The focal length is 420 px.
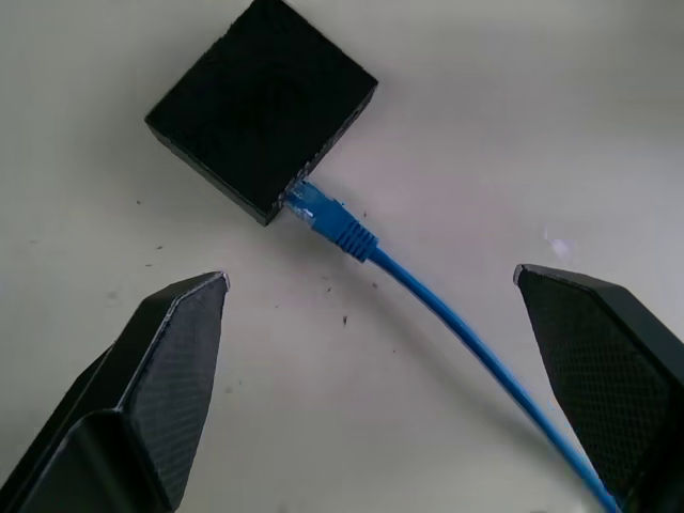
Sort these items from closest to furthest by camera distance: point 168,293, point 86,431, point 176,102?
point 86,431
point 168,293
point 176,102

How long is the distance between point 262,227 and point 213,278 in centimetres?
5.2

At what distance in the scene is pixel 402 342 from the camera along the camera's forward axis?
145 mm

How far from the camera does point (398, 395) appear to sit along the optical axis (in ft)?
0.47

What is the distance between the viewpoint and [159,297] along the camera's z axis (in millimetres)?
77

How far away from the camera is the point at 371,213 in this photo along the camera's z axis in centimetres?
14.8

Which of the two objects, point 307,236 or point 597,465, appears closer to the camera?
point 597,465

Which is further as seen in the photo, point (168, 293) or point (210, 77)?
point (210, 77)

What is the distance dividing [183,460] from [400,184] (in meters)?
0.11

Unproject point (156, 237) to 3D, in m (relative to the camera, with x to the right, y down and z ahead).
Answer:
(-0.058, -0.006, 0.136)

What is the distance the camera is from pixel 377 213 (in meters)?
0.15

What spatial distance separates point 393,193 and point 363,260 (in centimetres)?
2.9

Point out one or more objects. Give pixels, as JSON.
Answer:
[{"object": "blue Ethernet cable", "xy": [428, 294]}]

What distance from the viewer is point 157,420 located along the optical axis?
0.210 ft

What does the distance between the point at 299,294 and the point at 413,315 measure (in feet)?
0.13

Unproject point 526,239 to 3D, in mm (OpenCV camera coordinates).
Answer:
(70, -6, 154)

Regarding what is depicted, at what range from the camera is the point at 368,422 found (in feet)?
0.46

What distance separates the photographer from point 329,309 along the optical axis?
0.468ft
